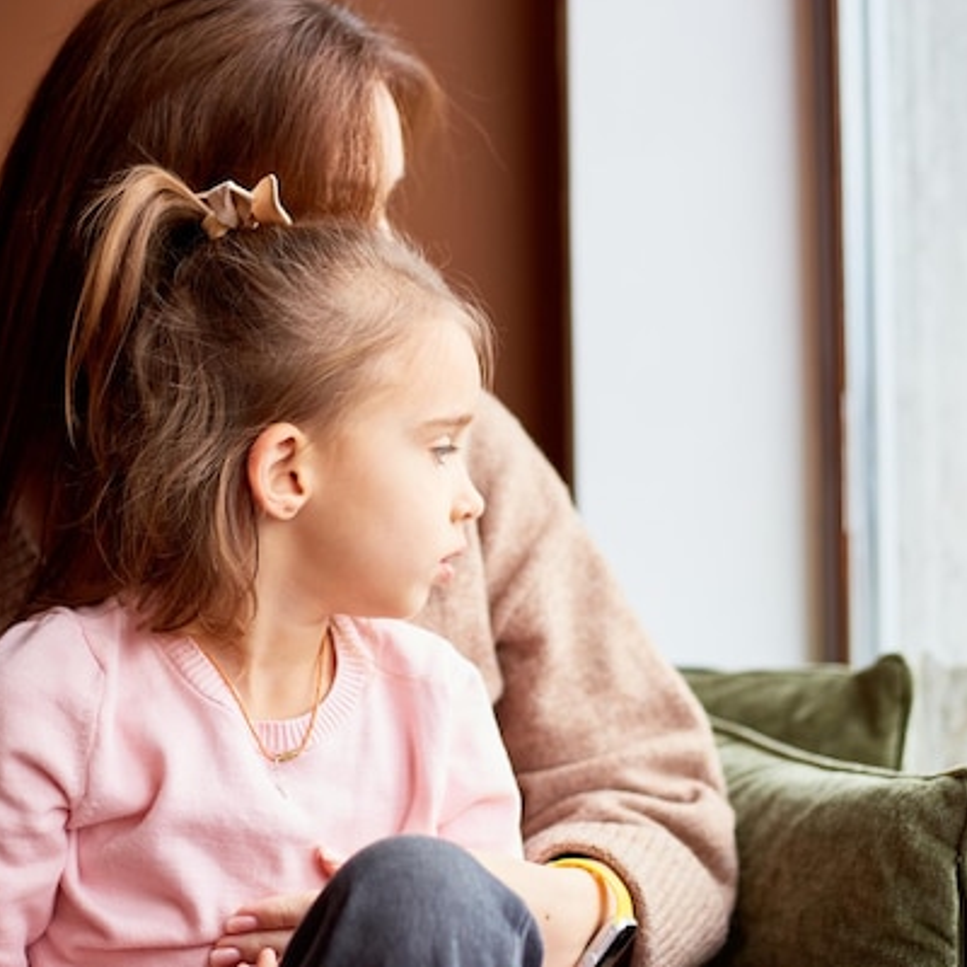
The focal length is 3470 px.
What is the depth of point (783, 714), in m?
2.07
